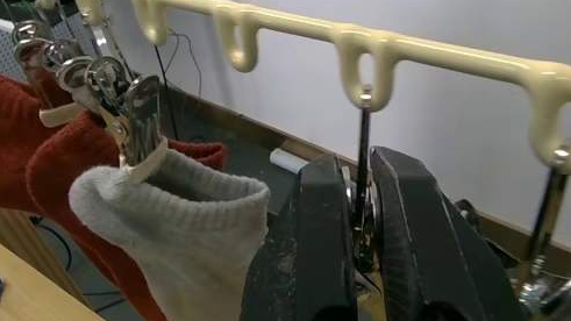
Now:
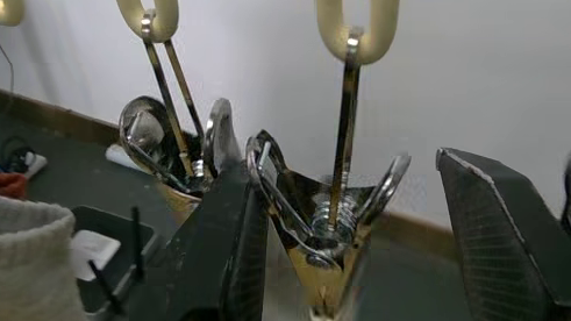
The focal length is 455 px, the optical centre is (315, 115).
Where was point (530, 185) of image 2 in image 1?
on the gripper
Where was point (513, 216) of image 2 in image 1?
on the gripper
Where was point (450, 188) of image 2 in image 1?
on the gripper
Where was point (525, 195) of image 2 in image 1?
on the gripper
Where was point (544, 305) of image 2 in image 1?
on the gripper
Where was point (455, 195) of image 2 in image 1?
on the gripper
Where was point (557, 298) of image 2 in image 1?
on the gripper
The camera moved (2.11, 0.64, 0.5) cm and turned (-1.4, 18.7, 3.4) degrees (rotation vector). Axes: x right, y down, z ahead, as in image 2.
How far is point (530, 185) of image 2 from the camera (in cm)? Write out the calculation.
Same point in image 1: it moves with the camera, so can't triangulate
Depth ≈ 7.8 cm
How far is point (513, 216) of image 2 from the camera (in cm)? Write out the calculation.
Same point in image 1: it moves with the camera, so can't triangulate
Depth ≈ 7.1 cm
